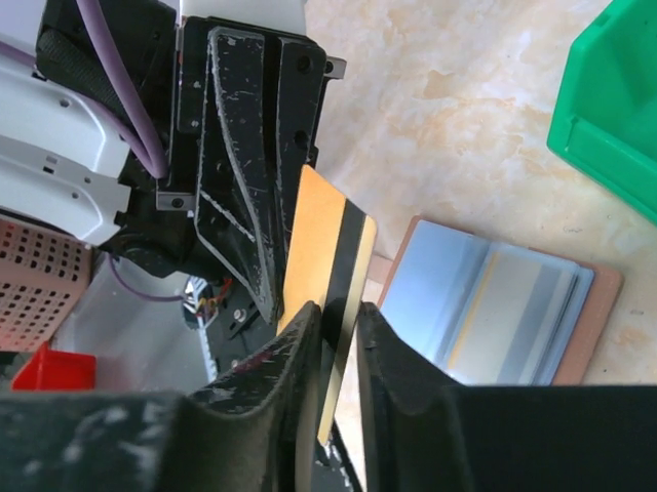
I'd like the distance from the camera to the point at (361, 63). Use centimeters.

48cm

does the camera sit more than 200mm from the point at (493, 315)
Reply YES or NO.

YES

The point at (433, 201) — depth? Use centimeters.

36cm

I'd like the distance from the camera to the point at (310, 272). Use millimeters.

157mm

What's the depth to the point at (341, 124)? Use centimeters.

47cm

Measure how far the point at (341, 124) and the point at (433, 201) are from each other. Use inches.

7in

